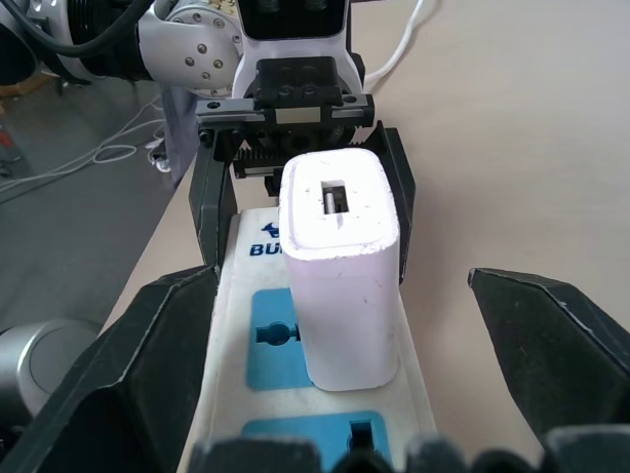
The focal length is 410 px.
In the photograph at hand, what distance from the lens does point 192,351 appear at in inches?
3.19

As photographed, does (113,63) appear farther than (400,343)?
Yes

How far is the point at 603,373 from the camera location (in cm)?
6.1

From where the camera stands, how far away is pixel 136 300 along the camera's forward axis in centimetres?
7.1

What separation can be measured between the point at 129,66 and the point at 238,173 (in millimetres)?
122

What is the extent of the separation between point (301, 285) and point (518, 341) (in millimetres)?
47

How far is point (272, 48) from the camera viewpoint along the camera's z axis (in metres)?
0.172

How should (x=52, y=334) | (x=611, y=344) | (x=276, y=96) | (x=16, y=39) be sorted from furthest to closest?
(x=52, y=334), (x=16, y=39), (x=276, y=96), (x=611, y=344)

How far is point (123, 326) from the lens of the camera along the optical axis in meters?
0.065

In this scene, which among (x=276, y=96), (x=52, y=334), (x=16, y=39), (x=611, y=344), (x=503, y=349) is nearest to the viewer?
(x=611, y=344)

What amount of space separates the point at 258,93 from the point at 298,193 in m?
0.081

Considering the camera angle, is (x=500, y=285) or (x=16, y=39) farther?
(x=16, y=39)

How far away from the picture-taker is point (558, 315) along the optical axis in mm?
71

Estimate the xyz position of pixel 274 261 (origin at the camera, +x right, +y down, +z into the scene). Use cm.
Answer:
(-1.4, 0.9, 14.4)

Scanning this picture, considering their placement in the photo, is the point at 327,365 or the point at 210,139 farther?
the point at 210,139

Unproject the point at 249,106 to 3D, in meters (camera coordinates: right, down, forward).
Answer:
(-0.027, -0.054, 0.167)

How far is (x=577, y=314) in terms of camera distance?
69mm

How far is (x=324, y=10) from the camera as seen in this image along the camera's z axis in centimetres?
16.3

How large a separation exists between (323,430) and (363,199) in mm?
56

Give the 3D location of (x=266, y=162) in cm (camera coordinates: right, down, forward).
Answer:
(-2.2, -3.4, 18.6)

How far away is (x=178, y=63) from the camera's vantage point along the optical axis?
9.22 inches

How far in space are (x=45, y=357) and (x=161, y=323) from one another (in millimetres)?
302

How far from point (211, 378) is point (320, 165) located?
0.066m
